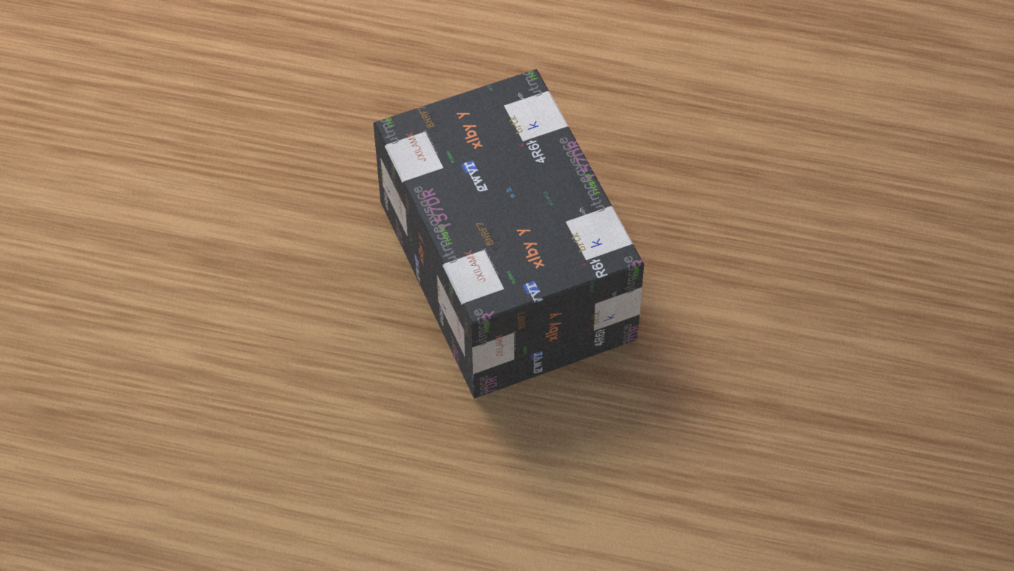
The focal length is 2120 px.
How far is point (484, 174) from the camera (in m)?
0.930
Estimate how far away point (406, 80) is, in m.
1.040
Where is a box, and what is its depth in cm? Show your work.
Location: (508, 232)
Edge pixels: (448, 98), (573, 362)
Apparent size = √((573 - 448)² + (362 - 98)²) = 292 px
Physical size ≈ 13.1 cm
Depth = focal length × physical size / apparent size = 2120 × 13.1 / 292 = 95.1 cm
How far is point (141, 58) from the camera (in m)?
1.048
